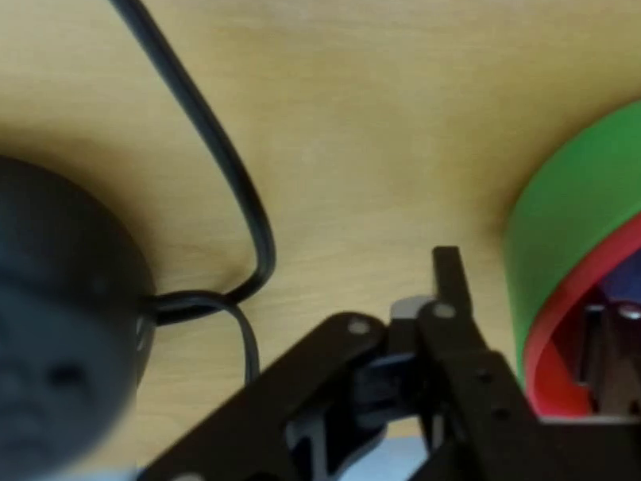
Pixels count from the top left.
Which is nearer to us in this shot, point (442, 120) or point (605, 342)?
point (605, 342)
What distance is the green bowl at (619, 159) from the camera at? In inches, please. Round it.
6
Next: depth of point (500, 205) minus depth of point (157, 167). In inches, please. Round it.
1
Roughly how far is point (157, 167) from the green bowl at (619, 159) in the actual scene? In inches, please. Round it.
5
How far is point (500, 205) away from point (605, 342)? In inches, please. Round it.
3
